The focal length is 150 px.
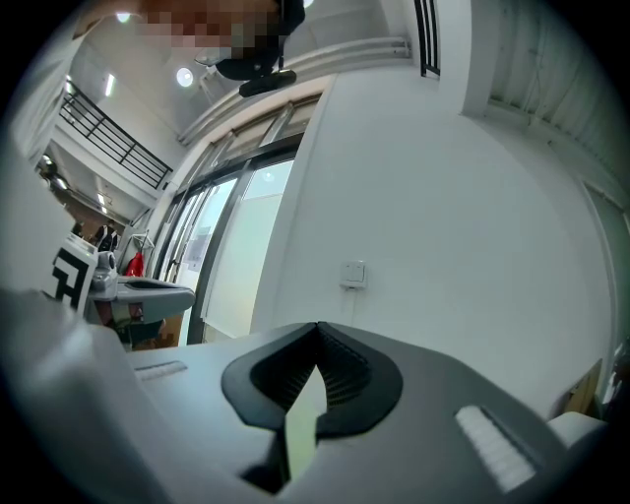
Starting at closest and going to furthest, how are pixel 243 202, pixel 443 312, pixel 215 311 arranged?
pixel 443 312
pixel 215 311
pixel 243 202

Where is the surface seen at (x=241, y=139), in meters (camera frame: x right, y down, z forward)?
(-1.591, -2.317, 2.498)

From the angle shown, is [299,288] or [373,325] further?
[299,288]

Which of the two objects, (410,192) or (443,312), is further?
(410,192)

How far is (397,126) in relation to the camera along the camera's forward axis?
67.8 cm

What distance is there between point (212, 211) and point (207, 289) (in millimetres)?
989

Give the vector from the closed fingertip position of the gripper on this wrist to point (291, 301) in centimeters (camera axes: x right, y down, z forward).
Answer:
(-8.9, 14.2, 42.6)

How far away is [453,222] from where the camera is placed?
424 mm

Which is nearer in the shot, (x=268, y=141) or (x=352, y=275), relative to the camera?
(x=352, y=275)

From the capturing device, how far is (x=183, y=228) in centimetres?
169.4

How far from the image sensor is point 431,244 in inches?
17.07

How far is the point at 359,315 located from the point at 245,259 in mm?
989

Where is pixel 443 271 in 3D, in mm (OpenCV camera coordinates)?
(406, 70, 393)

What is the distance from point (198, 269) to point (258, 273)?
816 millimetres

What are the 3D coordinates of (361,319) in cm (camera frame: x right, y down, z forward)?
(14.0, 22.1, 43.5)

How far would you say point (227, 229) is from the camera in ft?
4.430

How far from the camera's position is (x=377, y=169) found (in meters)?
0.610

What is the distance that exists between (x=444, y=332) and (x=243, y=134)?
4.168 meters

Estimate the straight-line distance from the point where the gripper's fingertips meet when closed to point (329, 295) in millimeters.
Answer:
407

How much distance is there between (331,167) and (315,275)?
0.548 meters

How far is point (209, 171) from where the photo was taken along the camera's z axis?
1.950 m

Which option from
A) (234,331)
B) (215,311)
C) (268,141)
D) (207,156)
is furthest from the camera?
(207,156)

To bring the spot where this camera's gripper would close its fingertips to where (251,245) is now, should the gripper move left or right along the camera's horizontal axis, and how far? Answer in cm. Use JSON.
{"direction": "left", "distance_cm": 52.9}

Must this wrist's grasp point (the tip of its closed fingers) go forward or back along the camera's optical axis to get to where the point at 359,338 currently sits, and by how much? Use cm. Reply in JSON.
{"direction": "back", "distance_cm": 2.4}

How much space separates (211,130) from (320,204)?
4.632 meters

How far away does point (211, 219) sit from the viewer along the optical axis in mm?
1511

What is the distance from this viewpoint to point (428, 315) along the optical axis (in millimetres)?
368
